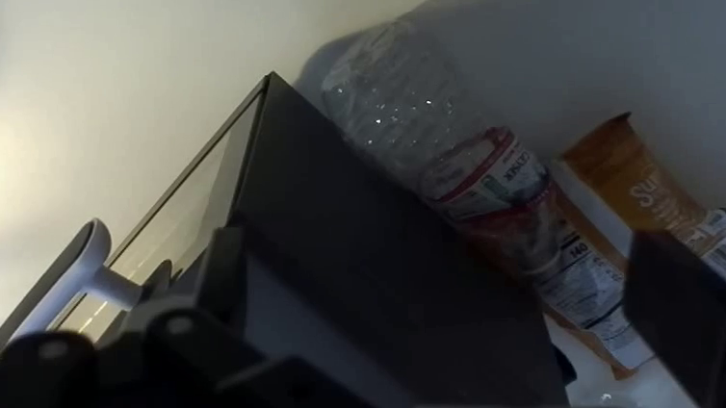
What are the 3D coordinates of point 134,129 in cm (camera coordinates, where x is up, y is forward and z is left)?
(5.0, 45.9, 15.3)

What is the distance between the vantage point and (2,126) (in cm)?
46.7

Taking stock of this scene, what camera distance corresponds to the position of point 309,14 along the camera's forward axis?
16.47 inches

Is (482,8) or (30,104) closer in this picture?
(482,8)

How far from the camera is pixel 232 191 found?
0.950 ft

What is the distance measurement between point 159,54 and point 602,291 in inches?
12.41

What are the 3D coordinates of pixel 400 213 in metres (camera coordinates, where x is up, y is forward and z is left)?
(-0.005, 0.406, -0.020)

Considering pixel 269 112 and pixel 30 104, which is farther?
pixel 30 104

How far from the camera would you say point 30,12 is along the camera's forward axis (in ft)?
1.416

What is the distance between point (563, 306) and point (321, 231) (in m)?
0.220

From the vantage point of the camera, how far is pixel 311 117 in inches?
16.27

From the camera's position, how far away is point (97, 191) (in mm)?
481

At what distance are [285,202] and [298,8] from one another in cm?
16.1

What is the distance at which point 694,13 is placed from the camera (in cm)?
40.1

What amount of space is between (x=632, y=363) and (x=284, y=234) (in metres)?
0.295

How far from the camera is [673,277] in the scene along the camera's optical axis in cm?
14.5

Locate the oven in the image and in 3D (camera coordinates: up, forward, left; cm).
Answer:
[387,279], at (-3.5, 33.3, -1.1)
